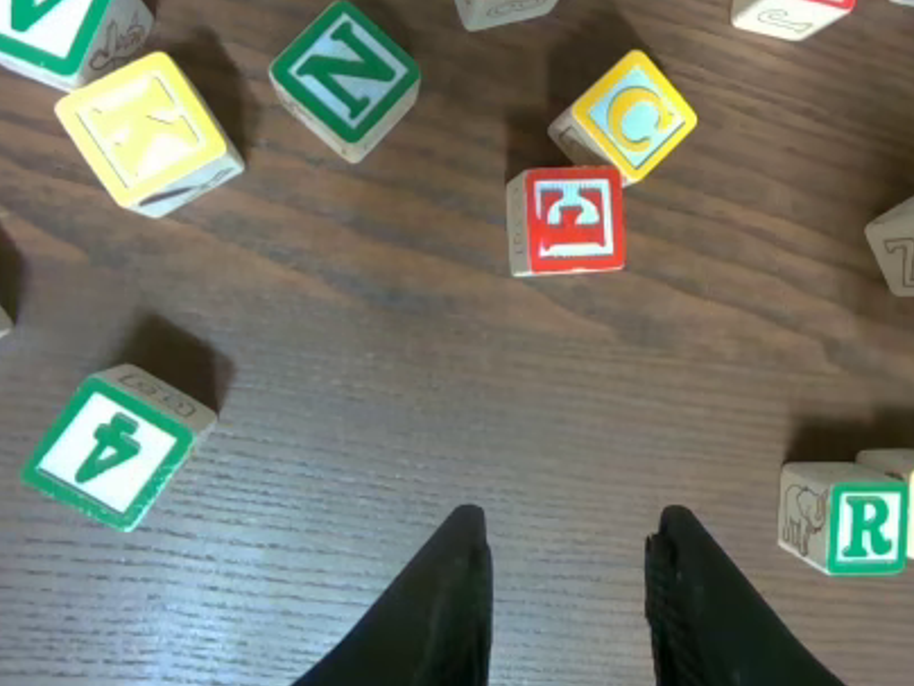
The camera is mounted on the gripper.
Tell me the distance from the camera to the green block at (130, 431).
182 millimetres
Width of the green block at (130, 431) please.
30 millimetres
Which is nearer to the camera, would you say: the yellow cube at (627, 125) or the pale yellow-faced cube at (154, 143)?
the pale yellow-faced cube
